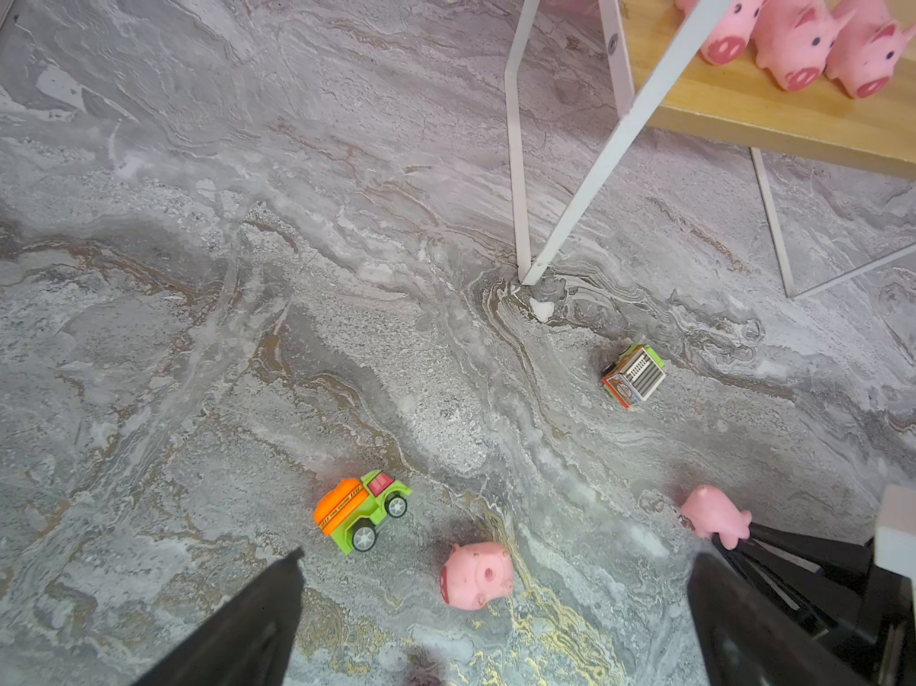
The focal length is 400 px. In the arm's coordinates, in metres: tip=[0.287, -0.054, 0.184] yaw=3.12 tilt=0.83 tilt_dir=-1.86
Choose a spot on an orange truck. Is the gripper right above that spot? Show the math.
Orange truck: pixel (355, 507)
Spot straight below the gripper: (419, 522)
Error right in the image ≈ -0.039 m
Error up in the image ≈ 0.010 m
Image right, in the arm's axes = (cos(yaw), sin(yaw)) = (cos(3.12), sin(3.12)) = (-1.000, 0.022)
Image up, in the arm's axes = (-sin(yaw), cos(yaw)) = (-0.022, -1.000)
Move = error right · image right + error up · image up = -0.039 · (-1.000, 0.022) + 0.010 · (-0.022, -1.000) = (0.039, -0.011) m
New position = tip + move = (0.287, -0.054) + (0.039, -0.011) = (0.326, -0.065) m
Distance to move = √(0.039² + (-0.011)²) = 0.041 m
Lined up (within 0.02 m)? 0.041 ≥ 0.02, so no
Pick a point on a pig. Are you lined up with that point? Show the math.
Pig: pixel (869, 48)
Spot straight below the gripper: (419, 522)
Error right in the image ≈ 0.190 m
Error up in the image ≈ 0.215 m
Image right, in the arm's axes = (cos(yaw), sin(yaw)) = (cos(3.12), sin(3.12)) = (-1.000, 0.022)
Image up, in the arm's axes = (-sin(yaw), cos(yaw)) = (-0.022, -1.000)
Move = error right · image right + error up · image up = 0.190 · (-1.000, 0.022) + 0.215 · (-0.022, -1.000) = (-0.195, -0.211) m
New position = tip + move = (0.287, -0.054) + (-0.195, -0.211) = (0.092, -0.265) m
Distance to move = √((-0.195)² + (-0.211)²) = 0.287 m
Lined up (within 0.02 m)? 0.287 ≥ 0.02, so no
